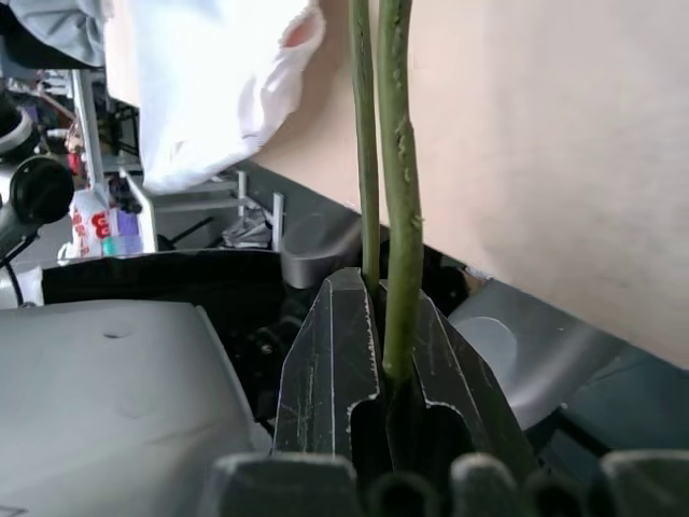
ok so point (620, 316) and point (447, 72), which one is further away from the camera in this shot point (447, 72)
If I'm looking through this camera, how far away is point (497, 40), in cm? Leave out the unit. 11.6
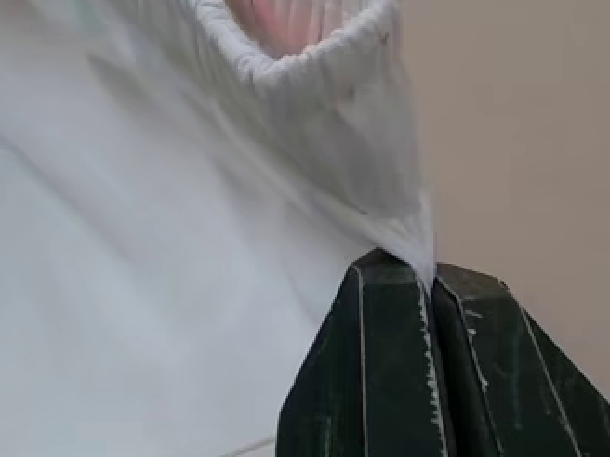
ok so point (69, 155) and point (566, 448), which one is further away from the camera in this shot point (69, 155)
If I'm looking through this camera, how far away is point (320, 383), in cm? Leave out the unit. 6.5
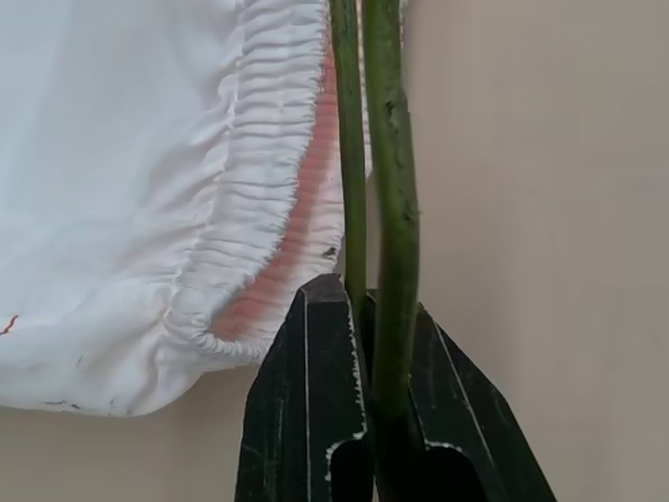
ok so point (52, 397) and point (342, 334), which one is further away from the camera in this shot point (52, 397)
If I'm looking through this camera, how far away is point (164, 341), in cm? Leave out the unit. 11.3
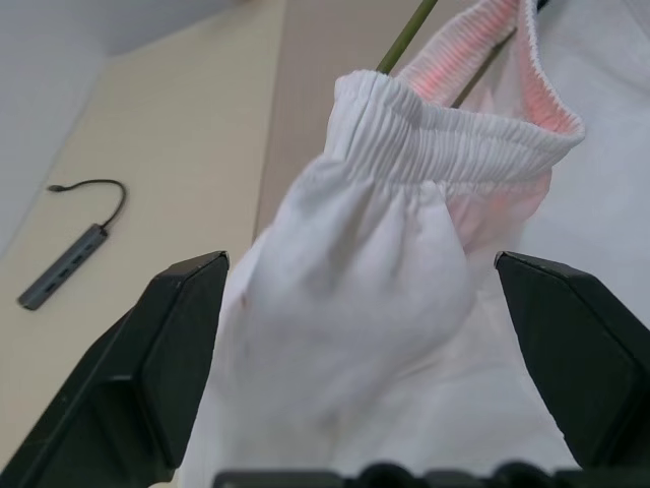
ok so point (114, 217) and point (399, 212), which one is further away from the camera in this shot point (114, 217)
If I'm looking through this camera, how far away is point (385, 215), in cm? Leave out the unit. 11.6
